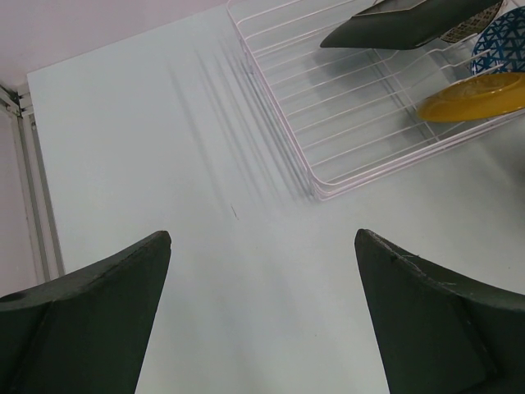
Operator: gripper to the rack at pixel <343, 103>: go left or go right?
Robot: right
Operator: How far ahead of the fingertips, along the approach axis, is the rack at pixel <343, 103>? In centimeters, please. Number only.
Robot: 35.4
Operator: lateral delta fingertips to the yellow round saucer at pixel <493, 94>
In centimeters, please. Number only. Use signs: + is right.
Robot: +27.6
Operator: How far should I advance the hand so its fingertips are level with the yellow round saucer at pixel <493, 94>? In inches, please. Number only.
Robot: 10.1
